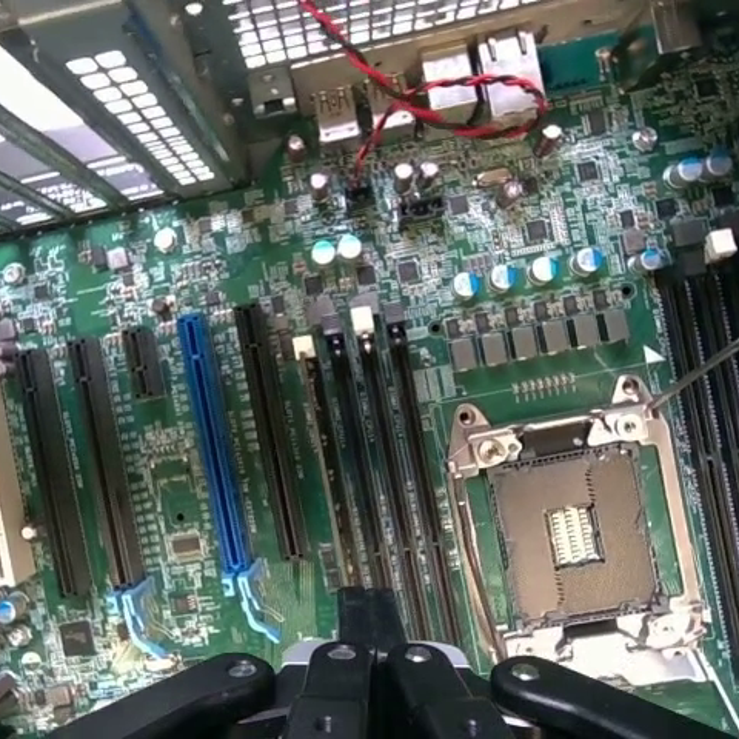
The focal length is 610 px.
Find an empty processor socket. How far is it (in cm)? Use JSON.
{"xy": [579, 530], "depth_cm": 20.9}
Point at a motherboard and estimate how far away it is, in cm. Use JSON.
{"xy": [535, 202], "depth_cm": 21.1}
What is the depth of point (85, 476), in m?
0.222
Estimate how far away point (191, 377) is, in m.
0.210
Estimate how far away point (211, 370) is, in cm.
21.2
